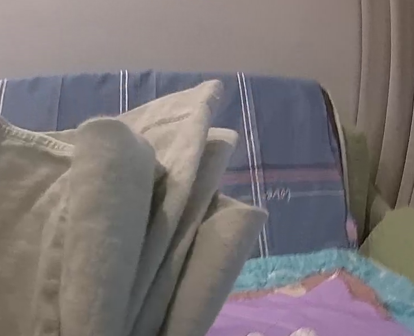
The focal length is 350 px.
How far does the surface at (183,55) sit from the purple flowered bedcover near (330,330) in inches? about 31.8 inches
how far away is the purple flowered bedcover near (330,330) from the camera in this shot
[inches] about 17.9 inches
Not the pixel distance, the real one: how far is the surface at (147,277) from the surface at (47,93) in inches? about 31.5 inches
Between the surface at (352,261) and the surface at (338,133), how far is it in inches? about 14.2 inches
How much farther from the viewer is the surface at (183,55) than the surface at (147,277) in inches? about 35.9 inches
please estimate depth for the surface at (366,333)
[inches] about 17.8 inches
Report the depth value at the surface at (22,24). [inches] about 33.6 inches
